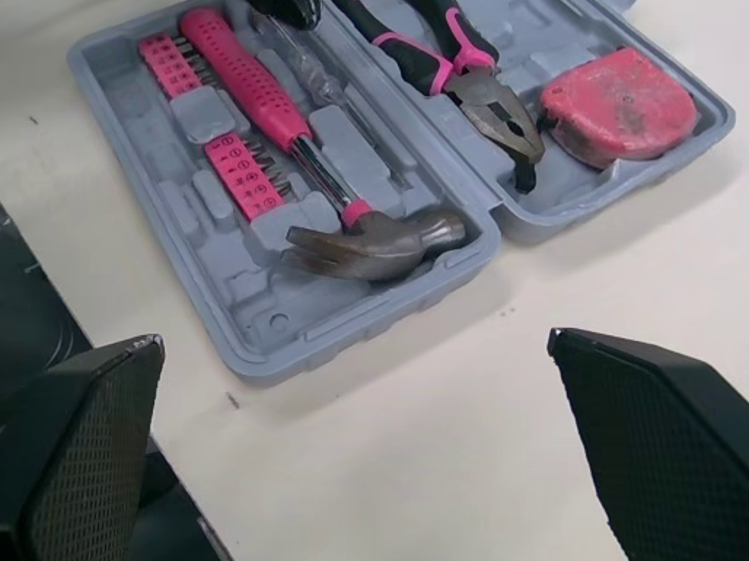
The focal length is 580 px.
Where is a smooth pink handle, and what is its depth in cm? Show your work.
Location: (251, 83)
Edges: (229, 90), (261, 64)
Size in pixels = √((261 − 229)² + (90 − 64)²) = 41 px
True size ≈ 2.0 cm
Depth = focal length × true size ÷ size in pixels = 580 × 2.0 ÷ 41 = 28.3 cm
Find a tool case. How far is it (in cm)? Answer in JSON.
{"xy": [277, 319], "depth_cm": 22.7}
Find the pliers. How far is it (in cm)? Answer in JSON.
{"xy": [462, 72], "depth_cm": 27.8}
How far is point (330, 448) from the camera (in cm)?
21.2
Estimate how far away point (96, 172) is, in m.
0.27
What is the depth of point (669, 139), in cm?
24.3
